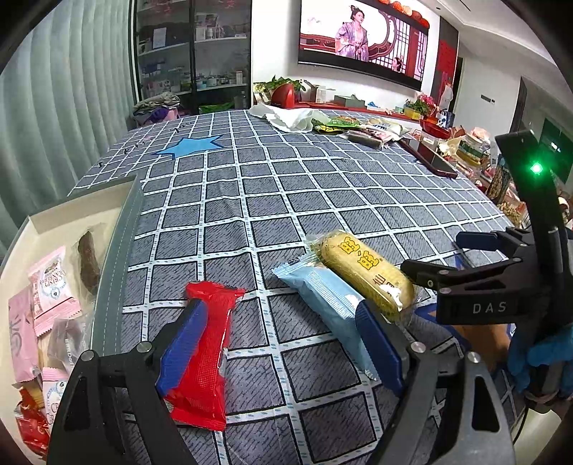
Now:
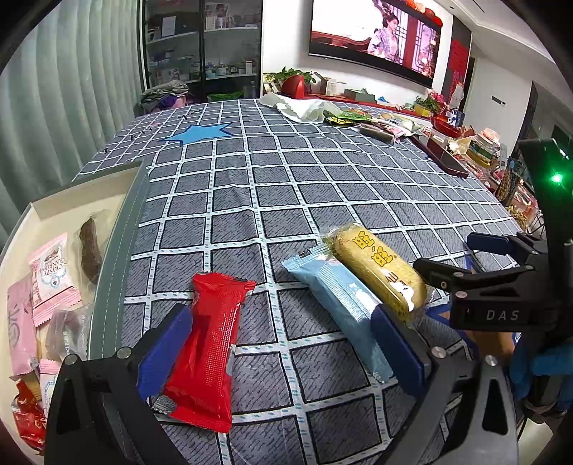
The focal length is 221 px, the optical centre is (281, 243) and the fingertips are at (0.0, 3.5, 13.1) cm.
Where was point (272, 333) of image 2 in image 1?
[263, 337]
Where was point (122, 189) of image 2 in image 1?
[118, 202]
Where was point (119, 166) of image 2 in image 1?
[114, 180]
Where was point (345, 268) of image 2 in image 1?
[332, 272]
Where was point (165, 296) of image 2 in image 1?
[162, 304]
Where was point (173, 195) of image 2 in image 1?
[166, 208]
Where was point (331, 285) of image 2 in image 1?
[319, 288]
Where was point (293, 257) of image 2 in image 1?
[283, 264]
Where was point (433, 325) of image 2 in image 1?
[423, 324]
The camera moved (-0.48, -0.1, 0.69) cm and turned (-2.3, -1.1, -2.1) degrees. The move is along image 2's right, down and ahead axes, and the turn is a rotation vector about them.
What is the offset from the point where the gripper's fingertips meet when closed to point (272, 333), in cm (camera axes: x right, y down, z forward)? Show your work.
In image 1: (263, 337)
Lens distortion: small
Corrected for the turn = (263, 337) rotated by (2.3, 1.1, 2.1) degrees = (264, 326)
Parallax in x = 264 - 272 = -8 px, too small to triangulate
Depth by eye ~ 11.7 cm
Right of the camera ~ -0.5 cm
Down from the camera ~ 5.0 cm
From the fingertips = (right, down, depth) - fingertips = (-0.5, 5.0, 11.7) - (0.0, 3.5, 13.1) = (-0.5, 1.5, -1.4) cm
Between the fingers? maybe
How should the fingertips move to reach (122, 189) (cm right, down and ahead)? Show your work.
In image 1: (118, 202)
Lens distortion: too large to triangulate
Depth by eye ~ 19.3 cm
Right of the camera ~ -17.6 cm
Down from the camera ~ -6.1 cm
From the fingertips = (right, down, depth) - fingertips = (-17.6, -6.1, 19.3) - (0.0, 3.5, 13.1) = (-17.6, -9.6, 6.2) cm
Between the fingers? no
